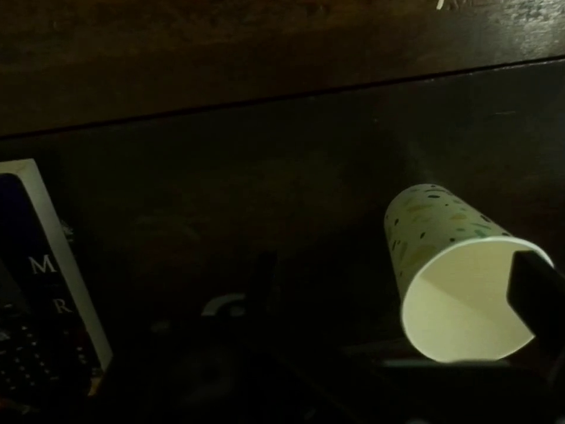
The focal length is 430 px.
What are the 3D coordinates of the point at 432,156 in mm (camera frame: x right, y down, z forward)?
(111, -41, 312)

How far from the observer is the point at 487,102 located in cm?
29.5

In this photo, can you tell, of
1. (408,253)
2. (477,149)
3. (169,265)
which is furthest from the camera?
(169,265)

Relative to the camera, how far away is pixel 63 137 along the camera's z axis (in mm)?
307

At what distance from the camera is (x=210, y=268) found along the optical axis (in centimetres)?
34.9

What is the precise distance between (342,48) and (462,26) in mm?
80

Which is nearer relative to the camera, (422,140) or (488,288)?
(488,288)

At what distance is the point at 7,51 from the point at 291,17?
180 mm

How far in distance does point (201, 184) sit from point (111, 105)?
7.8cm

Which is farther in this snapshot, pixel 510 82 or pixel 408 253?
pixel 510 82

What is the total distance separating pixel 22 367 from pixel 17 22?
0.23 m

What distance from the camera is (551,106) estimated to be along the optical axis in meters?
0.29

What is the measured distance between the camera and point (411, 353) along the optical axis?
0.38m

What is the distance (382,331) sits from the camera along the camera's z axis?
376 millimetres

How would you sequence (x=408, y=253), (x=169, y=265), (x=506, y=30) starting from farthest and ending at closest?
(x=169, y=265) > (x=506, y=30) > (x=408, y=253)

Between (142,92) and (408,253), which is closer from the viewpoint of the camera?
(408,253)

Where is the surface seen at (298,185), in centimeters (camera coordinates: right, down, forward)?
(1.2, -1.9, 32.1)

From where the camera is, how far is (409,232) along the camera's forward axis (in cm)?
26.7

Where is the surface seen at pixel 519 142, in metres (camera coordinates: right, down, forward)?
(0.175, -0.052, 0.306)

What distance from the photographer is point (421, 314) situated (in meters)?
0.27

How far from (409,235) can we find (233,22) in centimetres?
17.6

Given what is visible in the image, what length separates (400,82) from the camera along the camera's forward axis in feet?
0.95

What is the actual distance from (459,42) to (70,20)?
24.8cm
